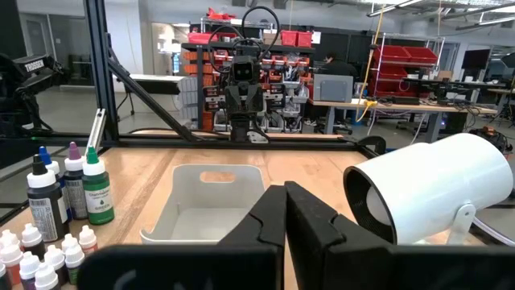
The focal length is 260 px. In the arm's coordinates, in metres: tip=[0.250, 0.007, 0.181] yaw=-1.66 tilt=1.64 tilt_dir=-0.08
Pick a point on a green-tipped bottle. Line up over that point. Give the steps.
Green-tipped bottle: at (95, 177)
Where the gripper would land: below the picture
Offset right in the picture ≈ -0.240 m
Offset up in the picture ≈ 0.242 m
Picture right, in the arm's axes = (cos(yaw), sin(yaw)) = (cos(-1.66), sin(-1.66)) = (-0.089, -0.996)
Picture up, in the arm's axes = (-sin(yaw), cos(yaw)) = (0.996, -0.089)
Move = offset right × picture right + offset up × picture up = -0.240 × (-0.089, -0.996) + 0.242 × (0.996, -0.089) = (0.262, 0.218) m
Goal = tip + move = (0.250, 0.007) + (0.262, 0.218) = (0.512, 0.225) m
Distance to move = √(0.262² + 0.218²) = 0.341 m
Lined up before the move (within 0.02 m)? 0.341 ≥ 0.02, so no
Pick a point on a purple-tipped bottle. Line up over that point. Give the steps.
Purple-tipped bottle: at (74, 173)
Where the gripper would land: below the picture
Offset right in the picture ≈ -0.279 m
Offset up in the picture ≈ 0.253 m
Picture right, in the arm's axes = (cos(yaw), sin(yaw)) = (cos(-1.66), sin(-1.66)) = (-0.089, -0.996)
Picture up, in the arm's axes = (-sin(yaw), cos(yaw)) = (0.996, -0.089)
Move = offset right × picture right + offset up × picture up = -0.279 × (-0.089, -0.996) + 0.253 × (0.996, -0.089) = (0.277, 0.255) m
Goal = tip + move = (0.250, 0.007) + (0.277, 0.255) = (0.527, 0.262) m
Distance to move = √(0.277² + 0.255²) = 0.377 m
Lined up before the move (within 0.02 m)? 0.377 ≥ 0.02, so no
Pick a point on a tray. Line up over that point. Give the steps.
Tray: at (206, 208)
Where the gripper would land: below the picture
Offset right in the picture ≈ -0.094 m
Offset up in the picture ≈ 0.299 m
Picture right, in the arm's axes = (cos(yaw), sin(yaw)) = (cos(-1.66), sin(-1.66)) = (-0.089, -0.996)
Picture up, in the arm's axes = (-sin(yaw), cos(yaw)) = (0.996, -0.089)
Move = offset right × picture right + offset up × picture up = -0.094 × (-0.089, -0.996) + 0.299 × (0.996, -0.089) = (0.306, 0.067) m
Goal = tip + move = (0.250, 0.007) + (0.306, 0.067) = (0.556, 0.074) m
Distance to move = √(0.306² + 0.067²) = 0.313 m
Lined up before the move (within 0.02 m)? 0.313 ≥ 0.02, so no
